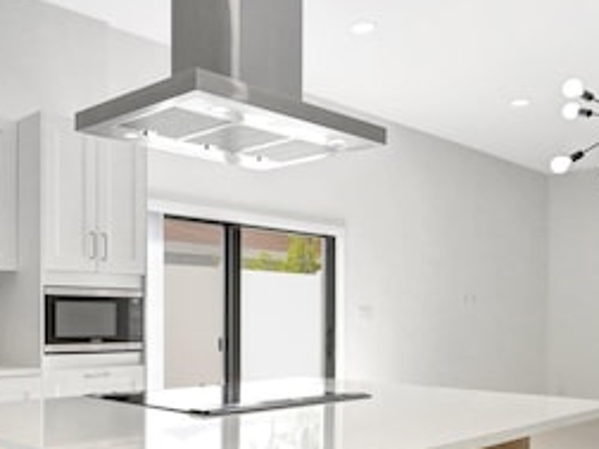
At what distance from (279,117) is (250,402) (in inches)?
33.0

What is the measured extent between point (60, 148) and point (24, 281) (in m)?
0.67

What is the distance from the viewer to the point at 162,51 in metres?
4.92

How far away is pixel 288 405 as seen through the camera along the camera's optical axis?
2194 millimetres

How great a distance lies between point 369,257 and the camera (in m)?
6.65

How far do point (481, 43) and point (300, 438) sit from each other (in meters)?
4.08

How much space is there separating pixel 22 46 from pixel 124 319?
159 centimetres

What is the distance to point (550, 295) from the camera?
9478mm

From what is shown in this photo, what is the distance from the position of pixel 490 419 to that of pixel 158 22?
3.31 meters

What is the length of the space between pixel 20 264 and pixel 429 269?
462 cm

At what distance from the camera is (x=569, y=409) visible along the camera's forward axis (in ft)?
7.21

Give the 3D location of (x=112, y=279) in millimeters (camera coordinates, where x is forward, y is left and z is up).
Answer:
(3787, 975, -287)

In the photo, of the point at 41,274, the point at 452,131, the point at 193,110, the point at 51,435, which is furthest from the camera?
the point at 452,131

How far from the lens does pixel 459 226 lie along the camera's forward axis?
785 centimetres

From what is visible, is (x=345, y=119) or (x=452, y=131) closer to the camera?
(x=345, y=119)

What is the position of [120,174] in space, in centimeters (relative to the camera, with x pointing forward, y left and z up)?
(385, 94, 25)

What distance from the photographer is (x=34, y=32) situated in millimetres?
4109

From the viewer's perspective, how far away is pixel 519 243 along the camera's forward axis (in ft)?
29.4

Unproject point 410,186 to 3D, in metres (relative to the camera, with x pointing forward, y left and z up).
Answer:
(7.20, -0.99, 0.32)

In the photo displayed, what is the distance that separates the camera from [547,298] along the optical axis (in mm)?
9470

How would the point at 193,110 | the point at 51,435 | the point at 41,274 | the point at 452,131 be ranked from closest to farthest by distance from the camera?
the point at 51,435, the point at 193,110, the point at 41,274, the point at 452,131

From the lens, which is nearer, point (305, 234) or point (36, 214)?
point (36, 214)
